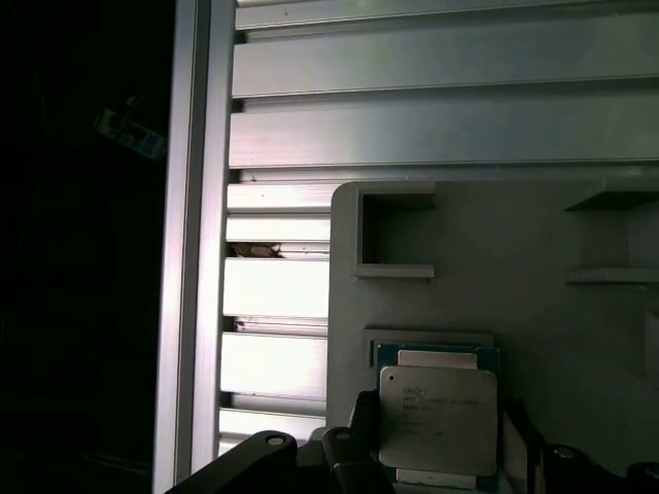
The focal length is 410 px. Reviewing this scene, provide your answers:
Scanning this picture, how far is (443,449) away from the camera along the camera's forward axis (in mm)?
131

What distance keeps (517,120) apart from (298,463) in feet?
0.594

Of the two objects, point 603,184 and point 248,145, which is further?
point 248,145

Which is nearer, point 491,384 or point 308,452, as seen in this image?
point 308,452

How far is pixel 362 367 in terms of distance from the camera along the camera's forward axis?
181 millimetres

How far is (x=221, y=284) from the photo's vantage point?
0.219 meters

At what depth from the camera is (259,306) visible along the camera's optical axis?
21.5 cm

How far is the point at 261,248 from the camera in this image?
0.218m

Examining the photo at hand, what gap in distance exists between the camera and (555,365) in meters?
0.178

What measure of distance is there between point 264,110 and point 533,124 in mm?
138

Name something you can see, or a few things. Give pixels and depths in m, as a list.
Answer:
- cpu (438,417): 0.133 m

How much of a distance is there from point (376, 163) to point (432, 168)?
2.8 cm

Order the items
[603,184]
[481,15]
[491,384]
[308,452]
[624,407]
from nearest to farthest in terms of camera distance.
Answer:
[308,452] → [491,384] → [603,184] → [624,407] → [481,15]

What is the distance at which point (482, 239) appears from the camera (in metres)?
0.187

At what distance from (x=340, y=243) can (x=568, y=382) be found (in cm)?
11.9

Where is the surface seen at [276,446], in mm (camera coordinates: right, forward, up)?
(-12, 99, -47)

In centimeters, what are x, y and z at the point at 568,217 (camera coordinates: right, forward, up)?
(10.8, 18.0, 1.7)

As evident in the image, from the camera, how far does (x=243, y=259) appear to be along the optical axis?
0.717 ft
